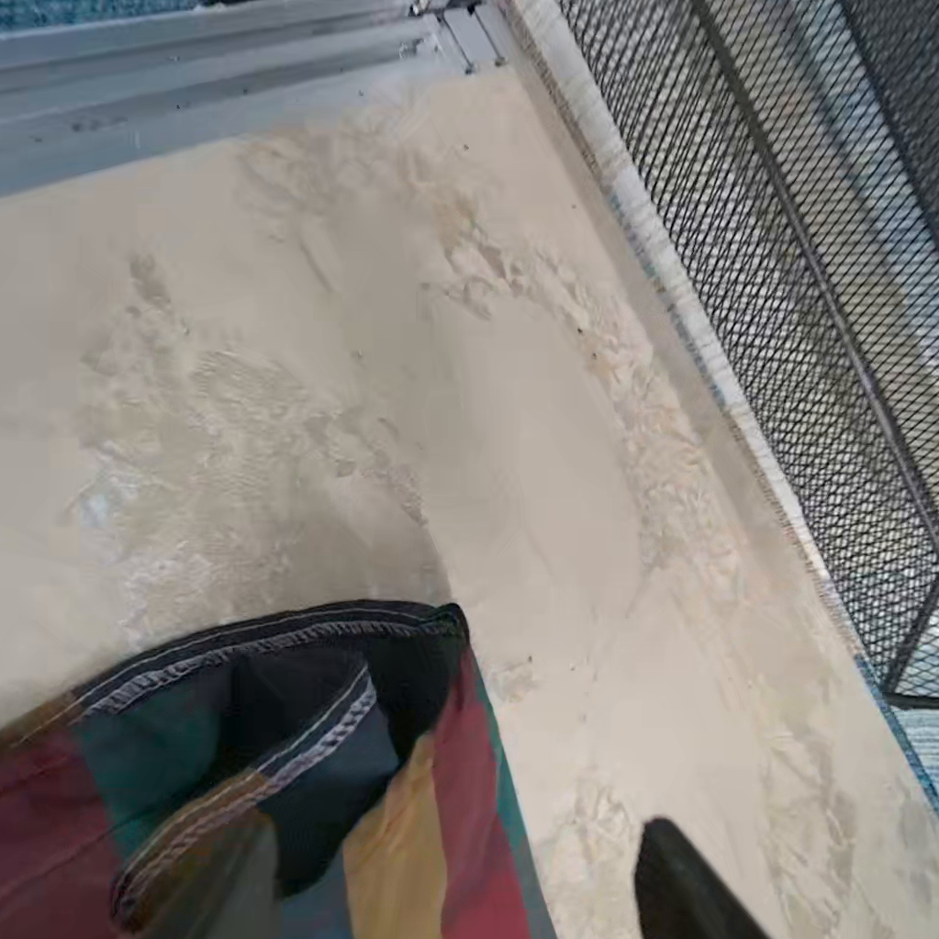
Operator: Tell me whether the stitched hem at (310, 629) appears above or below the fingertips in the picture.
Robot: above
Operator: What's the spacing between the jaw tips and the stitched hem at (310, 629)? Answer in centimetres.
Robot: approx. 12.6 cm
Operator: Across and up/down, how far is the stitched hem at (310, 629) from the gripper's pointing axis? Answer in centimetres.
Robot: 4.7 cm left and 4.3 cm down
